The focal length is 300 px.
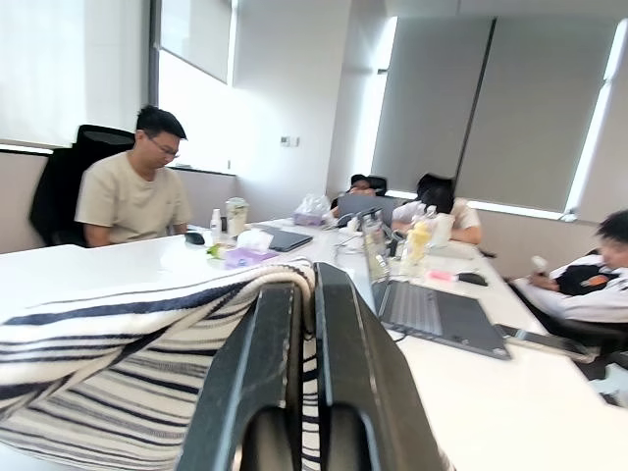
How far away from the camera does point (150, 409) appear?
4.54 inches

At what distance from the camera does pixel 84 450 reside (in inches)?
4.90

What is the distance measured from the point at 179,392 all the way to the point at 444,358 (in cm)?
43.7

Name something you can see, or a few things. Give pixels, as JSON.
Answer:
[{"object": "black office chair", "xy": [54, 186]}]

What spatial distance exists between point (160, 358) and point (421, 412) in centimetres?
8.1

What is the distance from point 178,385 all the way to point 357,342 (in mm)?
75

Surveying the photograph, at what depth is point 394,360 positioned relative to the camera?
2.54 inches

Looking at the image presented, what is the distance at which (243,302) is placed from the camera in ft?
0.290

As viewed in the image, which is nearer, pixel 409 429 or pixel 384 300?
pixel 409 429

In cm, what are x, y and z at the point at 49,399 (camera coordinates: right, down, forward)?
(-10.0, 5.6, 11.1)

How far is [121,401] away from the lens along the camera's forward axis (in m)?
0.112

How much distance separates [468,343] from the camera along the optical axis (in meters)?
0.497

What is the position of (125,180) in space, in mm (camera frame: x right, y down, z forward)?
(-742, -288, 1180)

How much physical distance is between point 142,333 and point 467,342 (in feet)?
1.743

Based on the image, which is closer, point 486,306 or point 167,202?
point 486,306

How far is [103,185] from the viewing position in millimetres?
1133

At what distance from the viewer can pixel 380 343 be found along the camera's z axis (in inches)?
2.59

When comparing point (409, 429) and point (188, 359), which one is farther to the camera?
point (188, 359)
